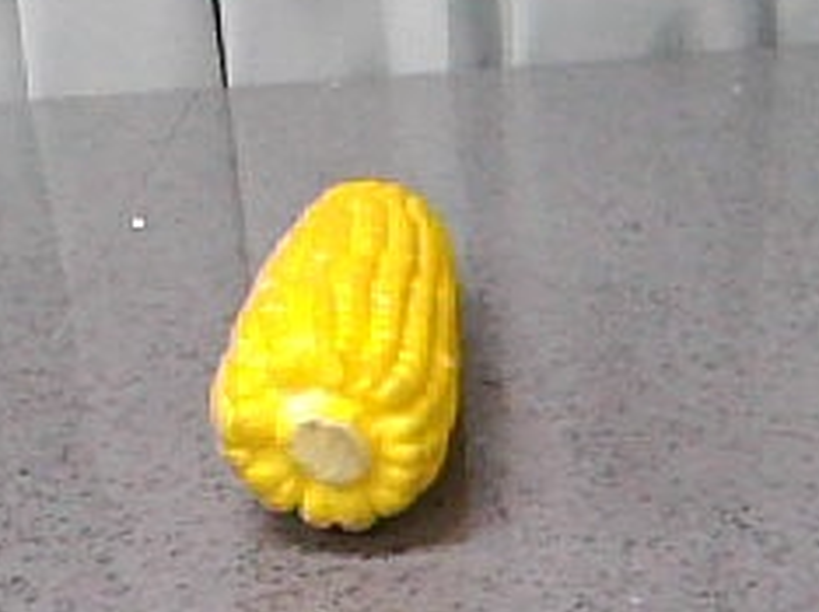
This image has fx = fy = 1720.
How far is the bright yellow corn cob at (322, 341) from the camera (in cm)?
37.9
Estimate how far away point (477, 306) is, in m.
0.491
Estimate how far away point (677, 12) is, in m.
0.757
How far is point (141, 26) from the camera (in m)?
0.777
